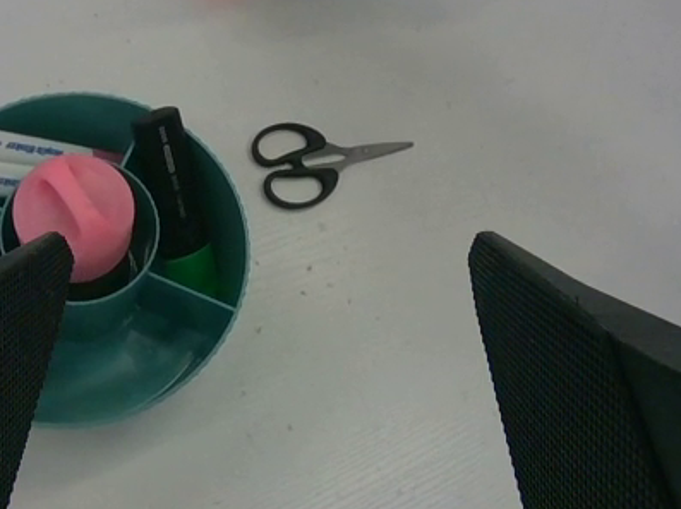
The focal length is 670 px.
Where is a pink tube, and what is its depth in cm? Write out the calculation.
Position in the image: (74, 216)
Edges: (27, 174), (127, 249)
Span in the image = sqrt((127 - 27)**2 + (249 - 174)**2) = 125 px
Real span ~ 4.3 cm
Depth = focal length * real span / span in the image = 670 * 4.3 / 125 = 23.0 cm
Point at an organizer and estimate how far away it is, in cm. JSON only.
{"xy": [234, 268], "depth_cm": 32.0}
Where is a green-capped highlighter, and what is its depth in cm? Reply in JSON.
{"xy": [177, 223], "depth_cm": 32.0}
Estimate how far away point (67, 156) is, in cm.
23.4
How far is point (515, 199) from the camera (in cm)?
47.7
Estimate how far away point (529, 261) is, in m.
0.123
